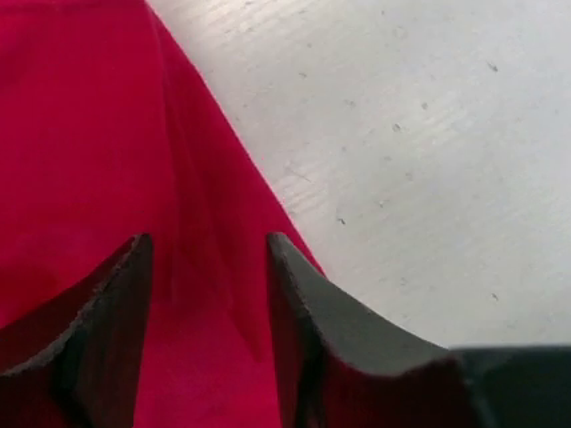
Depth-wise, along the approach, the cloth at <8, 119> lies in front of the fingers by 3.7 centimeters.
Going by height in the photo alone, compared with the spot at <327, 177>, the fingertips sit lower.
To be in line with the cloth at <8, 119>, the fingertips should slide 6.4 centimeters to the left.
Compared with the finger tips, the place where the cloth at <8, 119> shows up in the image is higher.
